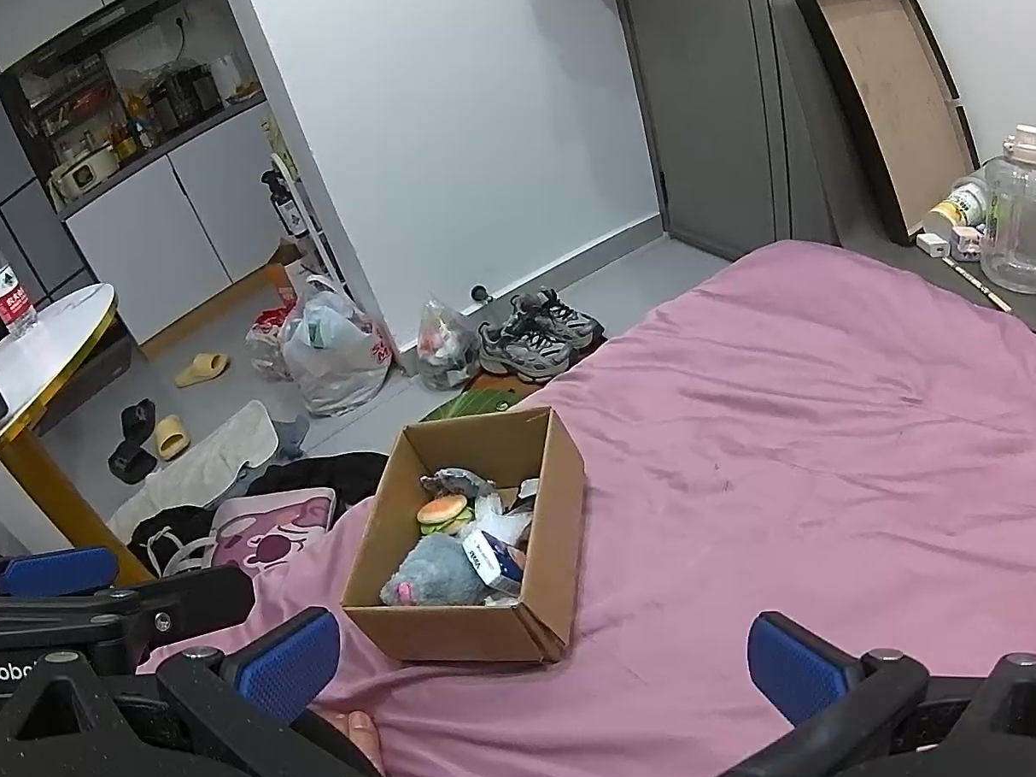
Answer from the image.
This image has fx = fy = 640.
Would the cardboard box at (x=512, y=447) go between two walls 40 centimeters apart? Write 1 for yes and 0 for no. 1
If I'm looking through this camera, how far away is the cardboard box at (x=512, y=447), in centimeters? 58.8 centimeters
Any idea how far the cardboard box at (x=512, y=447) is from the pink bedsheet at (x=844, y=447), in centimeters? 31.1 centimeters
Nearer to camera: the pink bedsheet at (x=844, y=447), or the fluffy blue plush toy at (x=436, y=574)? the fluffy blue plush toy
